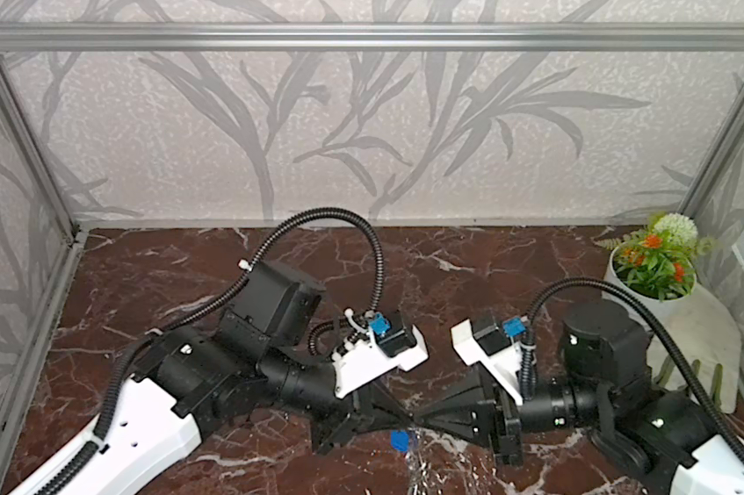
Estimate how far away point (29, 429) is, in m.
0.968
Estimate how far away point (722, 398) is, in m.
0.991
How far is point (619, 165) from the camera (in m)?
1.193
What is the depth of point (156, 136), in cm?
113.1
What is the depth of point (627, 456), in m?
0.557
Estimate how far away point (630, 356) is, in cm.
56.8
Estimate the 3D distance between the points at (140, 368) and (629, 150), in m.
0.990
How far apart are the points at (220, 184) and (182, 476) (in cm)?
54.5
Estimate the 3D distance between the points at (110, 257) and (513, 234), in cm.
75.8
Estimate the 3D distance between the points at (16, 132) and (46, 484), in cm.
81.7
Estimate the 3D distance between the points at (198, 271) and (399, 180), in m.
0.409
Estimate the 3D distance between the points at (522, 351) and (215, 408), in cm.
28.9
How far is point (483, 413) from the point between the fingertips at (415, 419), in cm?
7.4
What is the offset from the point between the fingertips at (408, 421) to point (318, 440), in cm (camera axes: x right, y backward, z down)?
-9.1, 5.7, 0.5
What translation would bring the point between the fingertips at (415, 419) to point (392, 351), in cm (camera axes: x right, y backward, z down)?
-3.0, 8.1, -7.8
